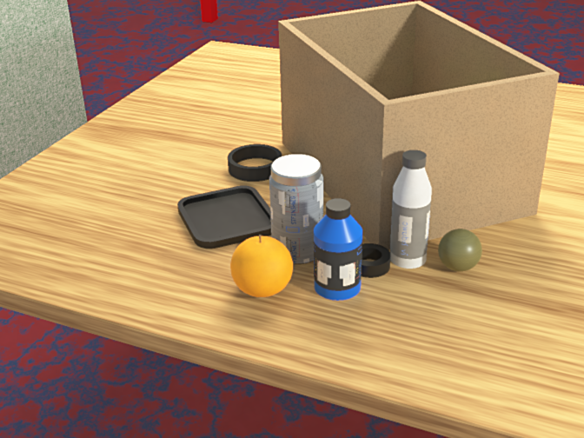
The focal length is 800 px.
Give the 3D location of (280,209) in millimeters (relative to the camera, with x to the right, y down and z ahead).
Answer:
(-15, -12, 1048)

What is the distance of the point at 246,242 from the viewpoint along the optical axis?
101.3cm

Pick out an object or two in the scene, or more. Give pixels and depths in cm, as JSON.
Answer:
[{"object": "tray", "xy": [225, 216], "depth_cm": 119.8}, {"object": "bottle", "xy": [337, 253], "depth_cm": 98.3}, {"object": "jar", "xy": [296, 204], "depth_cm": 103.5}]

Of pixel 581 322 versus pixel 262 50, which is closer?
pixel 581 322

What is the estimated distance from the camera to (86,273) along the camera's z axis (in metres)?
1.083

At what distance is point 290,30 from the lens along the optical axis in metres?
1.259

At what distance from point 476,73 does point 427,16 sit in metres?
0.166

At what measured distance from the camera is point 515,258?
109.3 cm

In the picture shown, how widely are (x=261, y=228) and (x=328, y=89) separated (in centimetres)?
22.3

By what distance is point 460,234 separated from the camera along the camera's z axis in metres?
1.044

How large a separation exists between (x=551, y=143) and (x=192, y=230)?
656mm

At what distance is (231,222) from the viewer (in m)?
1.185

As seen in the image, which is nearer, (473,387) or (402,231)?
(473,387)

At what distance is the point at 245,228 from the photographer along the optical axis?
1169 mm

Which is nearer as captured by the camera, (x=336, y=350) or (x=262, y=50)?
(x=336, y=350)

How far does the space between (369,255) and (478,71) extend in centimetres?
35.9

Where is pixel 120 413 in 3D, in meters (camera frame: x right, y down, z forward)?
(-0.380, 0.430, 1.763)

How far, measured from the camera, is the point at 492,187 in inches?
44.57
